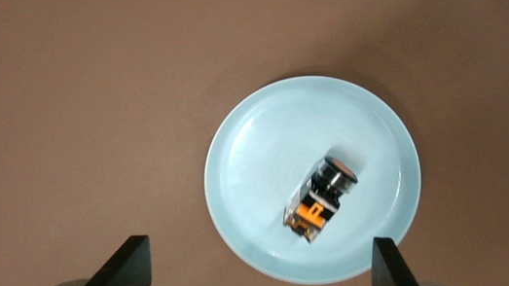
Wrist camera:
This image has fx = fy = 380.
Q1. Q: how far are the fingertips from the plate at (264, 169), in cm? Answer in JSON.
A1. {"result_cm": 17.0}

